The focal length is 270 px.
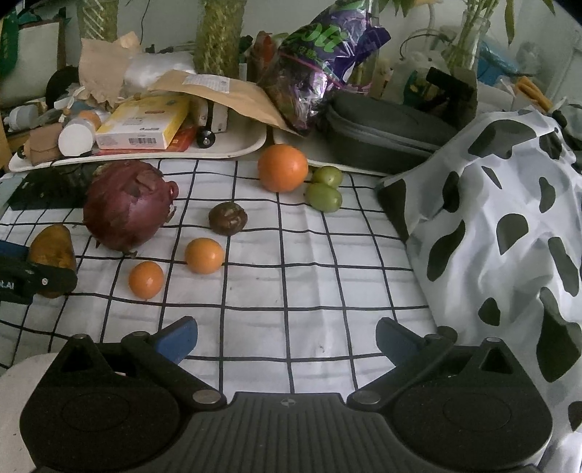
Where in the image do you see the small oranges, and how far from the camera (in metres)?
[146,279], 0.180 metres

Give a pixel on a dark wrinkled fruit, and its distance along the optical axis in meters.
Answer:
(228, 217), 0.231 meters

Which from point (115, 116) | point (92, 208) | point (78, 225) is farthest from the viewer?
point (115, 116)

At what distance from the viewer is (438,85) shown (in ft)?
1.11

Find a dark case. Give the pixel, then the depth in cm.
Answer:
[382, 131], 26.9 cm

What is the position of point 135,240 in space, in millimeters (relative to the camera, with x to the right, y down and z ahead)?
(-119, -11, 192)

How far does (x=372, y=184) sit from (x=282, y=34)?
1.919 feet

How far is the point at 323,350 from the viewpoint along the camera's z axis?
0.612 feet

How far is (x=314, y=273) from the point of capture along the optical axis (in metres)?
0.23

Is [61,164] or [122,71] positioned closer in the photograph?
[61,164]

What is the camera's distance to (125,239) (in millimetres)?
184

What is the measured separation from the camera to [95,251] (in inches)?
8.10

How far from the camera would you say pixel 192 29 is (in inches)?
24.17

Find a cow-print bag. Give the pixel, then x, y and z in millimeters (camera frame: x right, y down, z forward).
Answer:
(502, 237), at (206, -16, 201)

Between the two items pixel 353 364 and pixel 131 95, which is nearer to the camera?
pixel 353 364

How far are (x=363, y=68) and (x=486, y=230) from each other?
0.33 meters

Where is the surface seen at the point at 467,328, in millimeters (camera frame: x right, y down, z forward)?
(158, 65, 194)

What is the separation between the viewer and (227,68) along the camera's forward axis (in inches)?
13.63

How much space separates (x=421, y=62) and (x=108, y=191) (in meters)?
0.51

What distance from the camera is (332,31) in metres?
0.26

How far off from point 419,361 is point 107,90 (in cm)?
44.4
